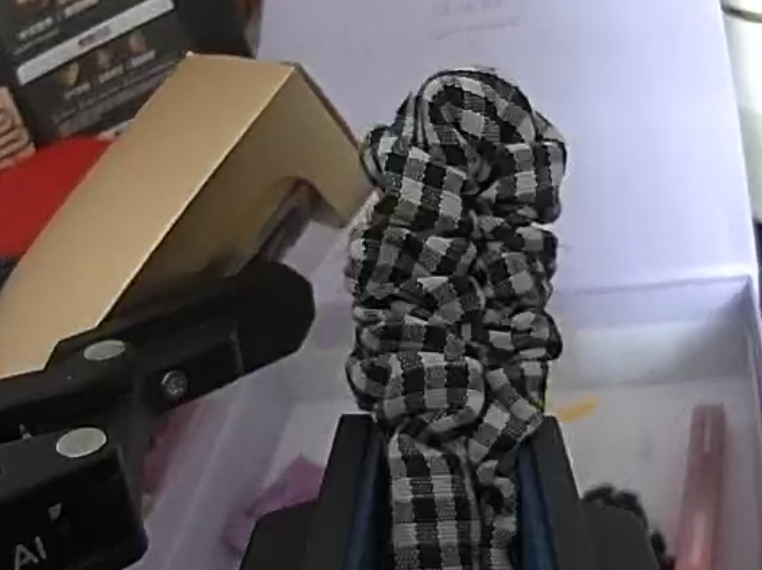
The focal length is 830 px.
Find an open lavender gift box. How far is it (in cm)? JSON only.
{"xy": [683, 367], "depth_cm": 33.1}
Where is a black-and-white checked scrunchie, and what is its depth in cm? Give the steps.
Location: (461, 313)
Edge pixels: (359, 408), (544, 413)
Apparent size = √((544 − 359)² + (413 − 408)²) = 185 px
Physical size ≈ 2.6 cm
Depth = focal length × physical size ÷ apparent size = 830 × 2.6 ÷ 185 = 11.7 cm
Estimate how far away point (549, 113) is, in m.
0.34
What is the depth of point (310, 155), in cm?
16.2
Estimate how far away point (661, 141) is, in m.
0.32
